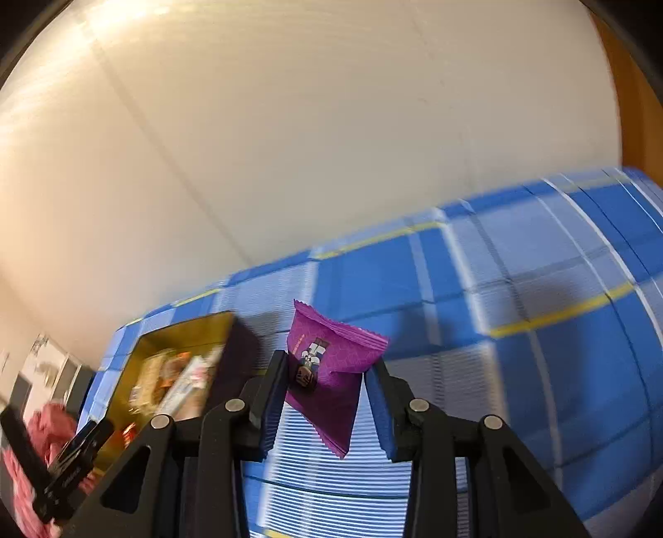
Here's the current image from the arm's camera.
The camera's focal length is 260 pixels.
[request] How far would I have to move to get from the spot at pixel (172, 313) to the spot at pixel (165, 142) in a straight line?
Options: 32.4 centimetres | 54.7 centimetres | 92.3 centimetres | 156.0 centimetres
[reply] 32.4 centimetres
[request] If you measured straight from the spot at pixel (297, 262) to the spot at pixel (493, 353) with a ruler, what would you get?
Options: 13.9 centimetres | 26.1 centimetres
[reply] 26.1 centimetres
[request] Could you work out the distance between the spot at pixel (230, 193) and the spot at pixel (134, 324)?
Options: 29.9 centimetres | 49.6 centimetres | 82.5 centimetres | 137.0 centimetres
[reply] 49.6 centimetres
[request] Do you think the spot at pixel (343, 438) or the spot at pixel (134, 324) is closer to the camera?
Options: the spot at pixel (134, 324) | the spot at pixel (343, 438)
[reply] the spot at pixel (343, 438)
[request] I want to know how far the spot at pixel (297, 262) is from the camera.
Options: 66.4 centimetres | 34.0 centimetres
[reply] 34.0 centimetres
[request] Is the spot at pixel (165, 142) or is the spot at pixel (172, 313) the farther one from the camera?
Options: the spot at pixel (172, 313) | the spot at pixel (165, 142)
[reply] the spot at pixel (172, 313)
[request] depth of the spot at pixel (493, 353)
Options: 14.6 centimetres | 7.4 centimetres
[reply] 14.6 centimetres
